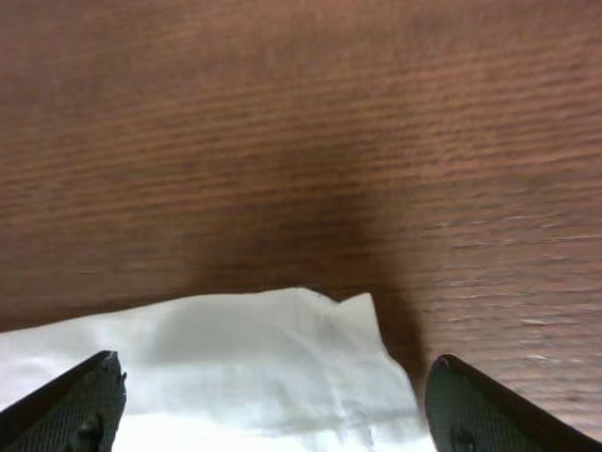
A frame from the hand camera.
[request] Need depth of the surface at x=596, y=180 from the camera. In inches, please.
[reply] 4.2 inches from the camera.
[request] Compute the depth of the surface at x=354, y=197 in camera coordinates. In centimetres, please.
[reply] I'd say 11.0 centimetres.
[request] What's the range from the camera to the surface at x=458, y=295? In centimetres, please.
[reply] Roughly 10.8 centimetres from the viewpoint.
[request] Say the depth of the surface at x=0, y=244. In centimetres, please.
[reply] Its depth is about 11.7 centimetres.
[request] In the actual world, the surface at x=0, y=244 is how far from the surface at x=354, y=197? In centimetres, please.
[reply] 10.6 centimetres or so.
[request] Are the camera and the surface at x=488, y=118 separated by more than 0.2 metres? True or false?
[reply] False.
